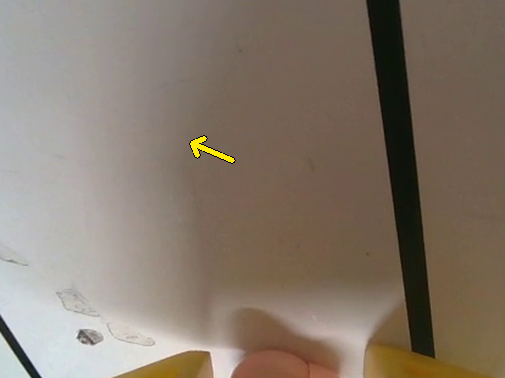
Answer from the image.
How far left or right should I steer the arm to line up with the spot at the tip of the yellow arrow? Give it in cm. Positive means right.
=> -1.6
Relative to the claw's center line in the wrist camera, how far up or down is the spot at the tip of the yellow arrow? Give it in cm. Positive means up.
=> 4.6
